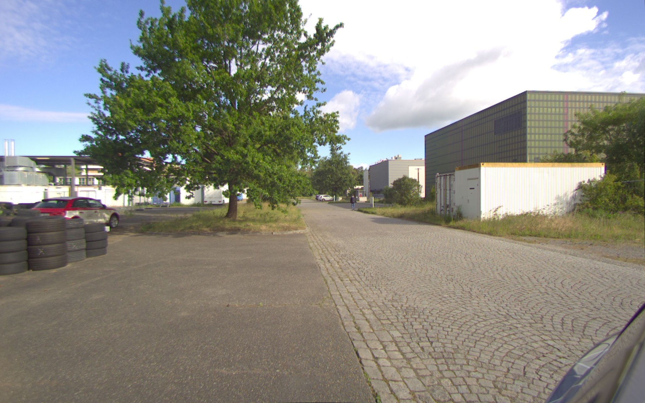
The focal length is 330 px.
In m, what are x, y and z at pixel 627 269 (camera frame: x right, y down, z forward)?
(5.88, 1.31, 6.33)

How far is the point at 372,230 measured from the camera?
13855 mm

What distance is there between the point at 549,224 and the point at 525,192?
11.7 ft

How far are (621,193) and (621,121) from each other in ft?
27.9

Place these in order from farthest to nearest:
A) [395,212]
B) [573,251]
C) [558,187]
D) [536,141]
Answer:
[536,141] → [395,212] → [558,187] → [573,251]

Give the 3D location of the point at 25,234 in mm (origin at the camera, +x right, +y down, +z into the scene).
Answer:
(-5963, 723, 6801)

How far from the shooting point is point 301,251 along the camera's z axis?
8.91 m

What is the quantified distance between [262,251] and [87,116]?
36.2 feet

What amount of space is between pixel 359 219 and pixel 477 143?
25426 mm

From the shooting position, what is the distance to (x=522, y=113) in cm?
3098

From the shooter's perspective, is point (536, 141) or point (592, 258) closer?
point (592, 258)

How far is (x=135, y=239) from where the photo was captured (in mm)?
11849

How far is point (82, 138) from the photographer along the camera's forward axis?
11.9 m

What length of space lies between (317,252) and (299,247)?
85cm

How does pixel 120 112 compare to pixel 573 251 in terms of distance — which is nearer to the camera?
pixel 573 251

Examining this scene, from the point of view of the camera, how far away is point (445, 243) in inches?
389

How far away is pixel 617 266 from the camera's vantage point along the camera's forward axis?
21.2 ft

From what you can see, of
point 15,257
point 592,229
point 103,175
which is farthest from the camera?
point 103,175

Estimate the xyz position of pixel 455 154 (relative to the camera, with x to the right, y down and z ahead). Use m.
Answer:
(17.96, -5.45, 43.63)

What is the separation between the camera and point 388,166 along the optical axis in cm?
7271

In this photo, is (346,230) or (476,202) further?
(476,202)

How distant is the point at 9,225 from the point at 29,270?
182 centimetres

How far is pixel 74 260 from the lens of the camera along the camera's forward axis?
25.4 ft
